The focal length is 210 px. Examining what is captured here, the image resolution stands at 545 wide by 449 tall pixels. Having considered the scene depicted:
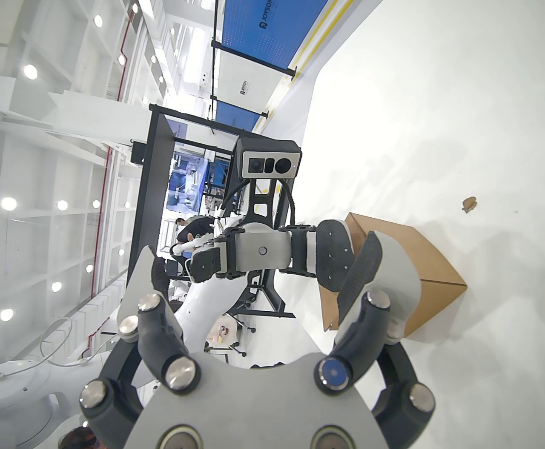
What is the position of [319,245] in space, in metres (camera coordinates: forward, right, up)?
(0.192, 0.049, -0.021)

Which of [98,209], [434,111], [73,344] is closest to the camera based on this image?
[434,111]

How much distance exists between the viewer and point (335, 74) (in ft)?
1.46

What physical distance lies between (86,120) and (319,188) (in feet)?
11.84

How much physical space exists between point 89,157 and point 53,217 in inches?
49.06

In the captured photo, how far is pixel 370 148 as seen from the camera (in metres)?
0.31

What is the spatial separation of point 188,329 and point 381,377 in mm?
349

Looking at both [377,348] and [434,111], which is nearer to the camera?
[377,348]

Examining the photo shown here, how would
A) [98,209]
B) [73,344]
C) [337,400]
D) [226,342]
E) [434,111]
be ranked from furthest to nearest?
[98,209], [73,344], [226,342], [434,111], [337,400]

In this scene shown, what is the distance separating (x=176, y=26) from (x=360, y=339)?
6.68 m

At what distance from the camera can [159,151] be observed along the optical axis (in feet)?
2.60

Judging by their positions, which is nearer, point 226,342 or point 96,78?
point 226,342

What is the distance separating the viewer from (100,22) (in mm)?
3111

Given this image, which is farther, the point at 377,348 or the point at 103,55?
the point at 103,55

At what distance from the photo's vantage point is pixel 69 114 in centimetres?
257.6

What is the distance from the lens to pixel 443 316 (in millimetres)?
175

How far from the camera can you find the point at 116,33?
3513mm

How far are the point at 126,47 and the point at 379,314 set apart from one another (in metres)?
6.06

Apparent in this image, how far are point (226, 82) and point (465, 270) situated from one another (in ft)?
11.15

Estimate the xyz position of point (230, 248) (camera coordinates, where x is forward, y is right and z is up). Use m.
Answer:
(0.204, -0.036, -0.025)

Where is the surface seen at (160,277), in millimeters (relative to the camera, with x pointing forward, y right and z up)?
(98, -51, -26)

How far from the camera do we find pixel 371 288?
76mm

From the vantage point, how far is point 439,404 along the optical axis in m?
0.16
